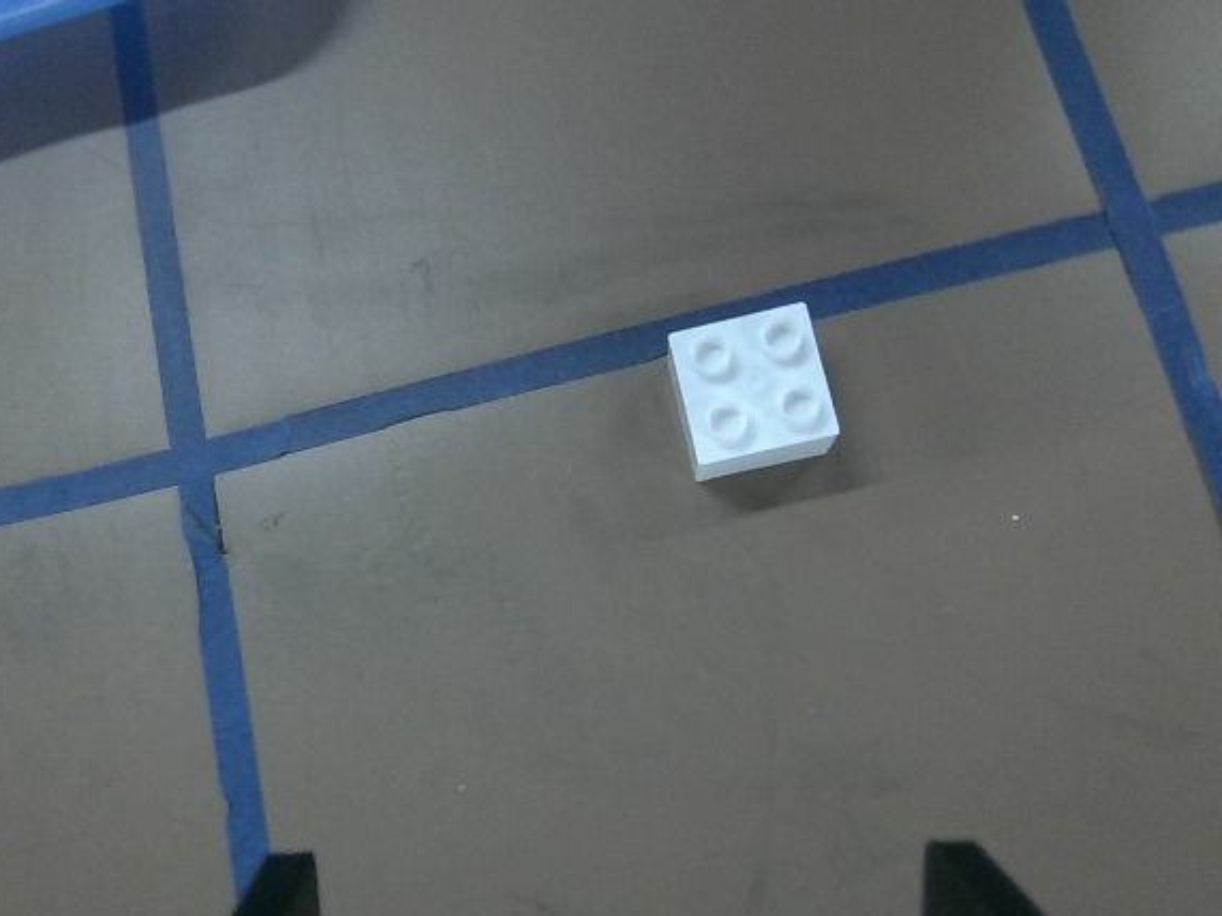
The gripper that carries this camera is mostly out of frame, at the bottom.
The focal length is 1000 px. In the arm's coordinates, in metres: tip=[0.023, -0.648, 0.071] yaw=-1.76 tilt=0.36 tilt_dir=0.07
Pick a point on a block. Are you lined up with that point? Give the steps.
Block: pixel (754, 394)
Spot straight below the gripper: (626, 837)
Error right in the image ~ 0.033 m
Error up in the image ~ 0.096 m
Image right, in the arm's axes = (cos(yaw), sin(yaw)) = (cos(-1.76), sin(-1.76)) = (-0.188, -0.982)
Image up, in the arm's axes = (-sin(yaw), cos(yaw)) = (0.982, -0.188)
Move = error right * image right + error up * image up = 0.033 * (-0.188, -0.982) + 0.096 * (0.982, -0.188) = (0.088, -0.050) m
New position = tip + move = (0.023, -0.648) + (0.088, -0.050) = (0.111, -0.698) m
Length of the move = sqrt(0.088**2 + (-0.050)**2) = 0.101 m
Lined up (within 0.02 m)? 0.101 >= 0.02, so no
